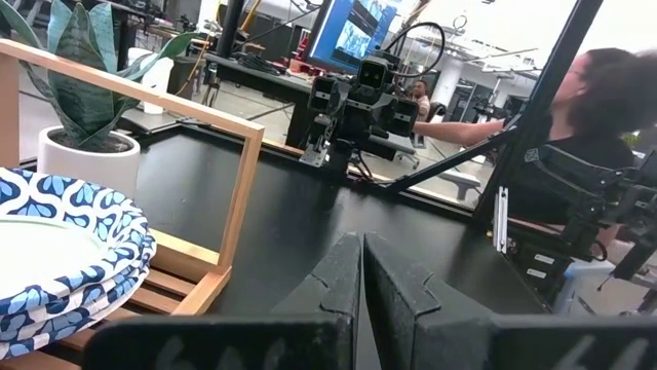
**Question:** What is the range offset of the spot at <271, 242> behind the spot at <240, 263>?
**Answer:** Around 6.2 cm, I think.

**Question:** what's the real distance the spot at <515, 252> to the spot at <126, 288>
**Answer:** Around 81.4 cm, point to point.

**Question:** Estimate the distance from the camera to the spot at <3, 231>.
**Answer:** It's 26.9 cm away.

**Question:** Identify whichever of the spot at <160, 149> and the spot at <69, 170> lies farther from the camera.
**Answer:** It's the spot at <160, 149>.

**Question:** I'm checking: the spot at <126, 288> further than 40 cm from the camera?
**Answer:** no

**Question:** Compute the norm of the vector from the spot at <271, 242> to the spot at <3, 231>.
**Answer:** My estimate is 26.3 cm.

